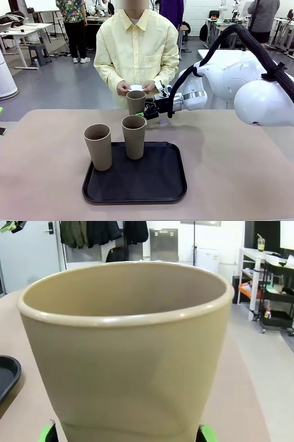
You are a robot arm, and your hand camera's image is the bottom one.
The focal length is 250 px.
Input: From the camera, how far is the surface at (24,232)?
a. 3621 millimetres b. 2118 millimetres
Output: a
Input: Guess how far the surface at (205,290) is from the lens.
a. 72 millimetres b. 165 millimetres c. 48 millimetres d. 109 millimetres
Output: d
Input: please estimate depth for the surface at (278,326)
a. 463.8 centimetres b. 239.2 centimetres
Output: b
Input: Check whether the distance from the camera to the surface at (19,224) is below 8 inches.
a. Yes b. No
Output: b
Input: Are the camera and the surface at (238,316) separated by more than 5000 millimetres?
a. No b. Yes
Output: a
